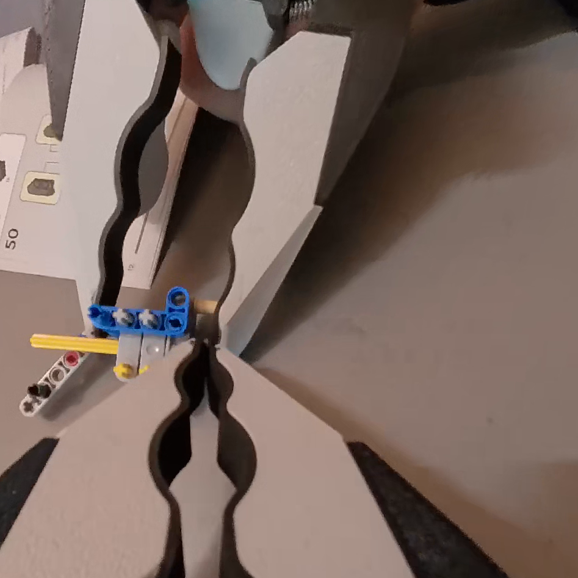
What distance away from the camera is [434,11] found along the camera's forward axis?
26.3cm

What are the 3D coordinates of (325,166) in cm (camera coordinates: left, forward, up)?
(-0.8, 15.2, 3.1)

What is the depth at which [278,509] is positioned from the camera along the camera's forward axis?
76 mm

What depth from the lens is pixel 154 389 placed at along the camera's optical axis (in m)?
0.106

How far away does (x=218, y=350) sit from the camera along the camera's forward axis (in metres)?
0.127

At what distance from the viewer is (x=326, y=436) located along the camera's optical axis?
9.7cm

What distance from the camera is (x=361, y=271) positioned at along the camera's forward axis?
19.2 cm

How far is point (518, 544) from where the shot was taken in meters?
0.133

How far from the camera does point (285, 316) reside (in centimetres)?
18.5

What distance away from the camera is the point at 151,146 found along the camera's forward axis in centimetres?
18.2
